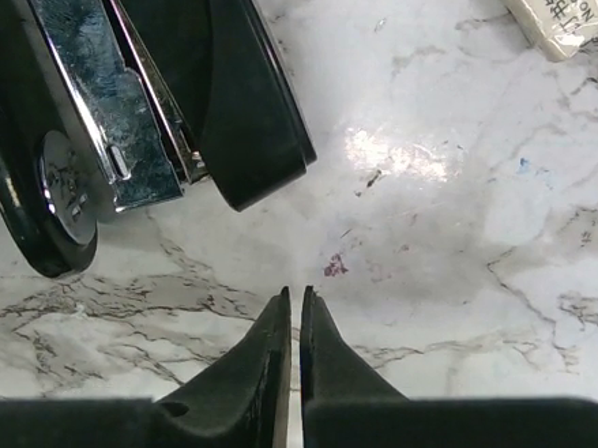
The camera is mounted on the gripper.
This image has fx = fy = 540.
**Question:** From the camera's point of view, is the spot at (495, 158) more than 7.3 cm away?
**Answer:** yep

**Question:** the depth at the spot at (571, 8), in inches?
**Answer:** 4.8

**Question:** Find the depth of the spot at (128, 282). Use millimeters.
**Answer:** 168

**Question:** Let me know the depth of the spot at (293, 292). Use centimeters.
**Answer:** 17.3

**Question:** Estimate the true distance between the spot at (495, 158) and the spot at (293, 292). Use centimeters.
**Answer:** 7.4

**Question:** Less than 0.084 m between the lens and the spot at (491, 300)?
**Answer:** nope

